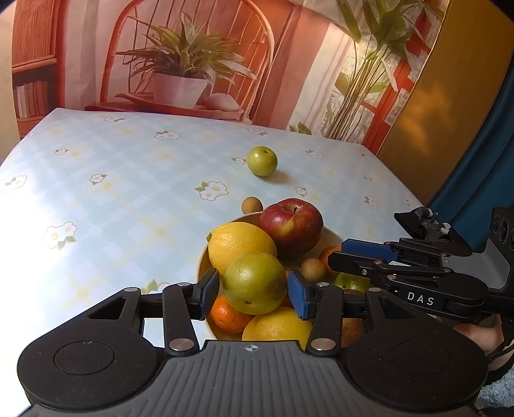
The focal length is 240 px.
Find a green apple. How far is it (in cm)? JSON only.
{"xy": [262, 160], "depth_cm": 35.4}
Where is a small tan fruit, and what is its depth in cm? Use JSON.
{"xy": [251, 205], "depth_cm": 29.3}
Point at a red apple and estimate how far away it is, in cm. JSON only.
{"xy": [291, 226], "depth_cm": 22.8}
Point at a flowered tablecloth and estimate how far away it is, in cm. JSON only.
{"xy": [128, 192], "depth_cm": 27.6}
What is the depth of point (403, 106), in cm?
65.1
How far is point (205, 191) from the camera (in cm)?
31.8
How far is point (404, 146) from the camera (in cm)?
73.1
